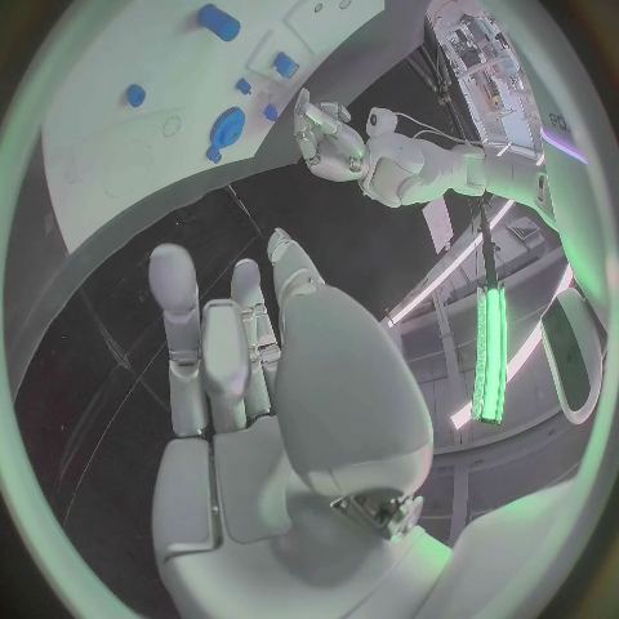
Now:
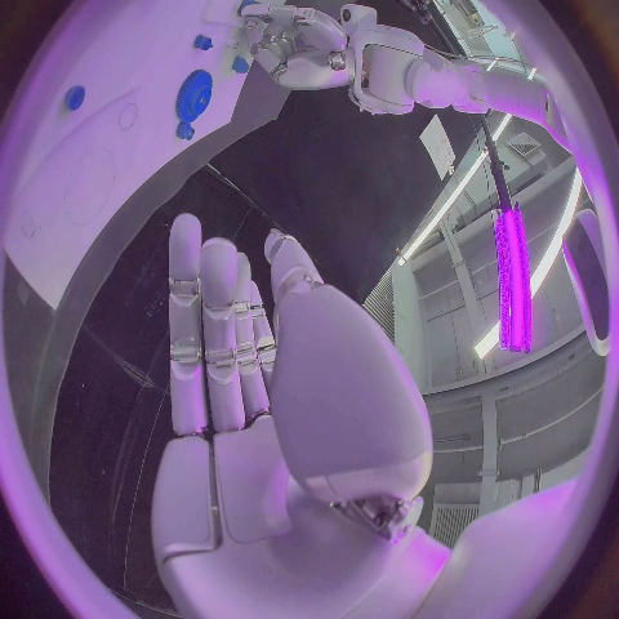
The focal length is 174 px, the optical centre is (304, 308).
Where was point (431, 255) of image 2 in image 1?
[420, 323]
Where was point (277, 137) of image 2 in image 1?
[293, 179]
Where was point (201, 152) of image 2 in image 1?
[224, 175]
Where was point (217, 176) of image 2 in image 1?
[233, 197]
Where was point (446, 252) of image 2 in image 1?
[435, 322]
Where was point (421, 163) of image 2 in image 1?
[420, 234]
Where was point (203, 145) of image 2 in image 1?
[226, 169]
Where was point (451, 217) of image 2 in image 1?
[445, 290]
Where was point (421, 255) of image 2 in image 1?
[410, 321]
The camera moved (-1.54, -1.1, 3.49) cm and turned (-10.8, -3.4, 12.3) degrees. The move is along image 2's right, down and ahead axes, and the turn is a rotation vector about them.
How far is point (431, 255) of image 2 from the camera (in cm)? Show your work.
In image 1: (420, 323)
Lens distortion: too large to triangulate
Estimated depth ≈ 264.4 cm
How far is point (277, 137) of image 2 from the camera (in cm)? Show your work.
In image 1: (293, 179)
Lens distortion: too large to triangulate
Estimated depth ≈ 73.3 cm
